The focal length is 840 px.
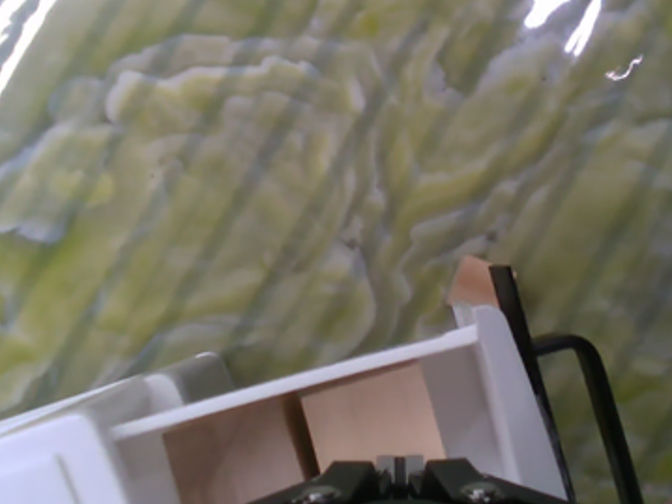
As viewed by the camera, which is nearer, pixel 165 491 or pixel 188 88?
pixel 165 491

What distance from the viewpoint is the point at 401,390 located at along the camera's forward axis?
0.334m

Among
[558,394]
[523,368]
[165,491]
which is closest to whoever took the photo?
[523,368]

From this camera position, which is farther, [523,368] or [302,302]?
[302,302]

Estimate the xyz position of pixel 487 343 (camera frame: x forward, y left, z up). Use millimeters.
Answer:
(299, -54, -33)

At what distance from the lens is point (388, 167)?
0.489 m

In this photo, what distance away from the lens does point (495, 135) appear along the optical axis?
484 mm

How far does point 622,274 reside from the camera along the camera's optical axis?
47.6 centimetres

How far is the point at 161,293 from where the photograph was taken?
0.498 metres

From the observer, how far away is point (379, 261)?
48.8 centimetres

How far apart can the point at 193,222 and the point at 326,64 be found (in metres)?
0.119

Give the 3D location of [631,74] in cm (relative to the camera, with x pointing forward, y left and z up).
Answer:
(47.8, -17.2, 10.4)

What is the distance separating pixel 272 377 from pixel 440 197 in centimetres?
14.2

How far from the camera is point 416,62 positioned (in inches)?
19.25

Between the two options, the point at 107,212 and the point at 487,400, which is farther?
the point at 107,212

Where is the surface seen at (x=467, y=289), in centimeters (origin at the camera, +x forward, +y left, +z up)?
(47.7, -7.4, -2.1)

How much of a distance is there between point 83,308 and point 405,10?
0.828 feet

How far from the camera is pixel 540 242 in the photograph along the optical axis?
1.577ft

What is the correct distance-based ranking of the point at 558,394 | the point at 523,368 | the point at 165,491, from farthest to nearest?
the point at 558,394, the point at 165,491, the point at 523,368

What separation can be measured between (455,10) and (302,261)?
0.562 feet

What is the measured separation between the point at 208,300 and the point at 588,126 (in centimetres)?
24.2

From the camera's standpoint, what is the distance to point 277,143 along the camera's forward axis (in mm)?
494

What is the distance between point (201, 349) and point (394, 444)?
192 mm
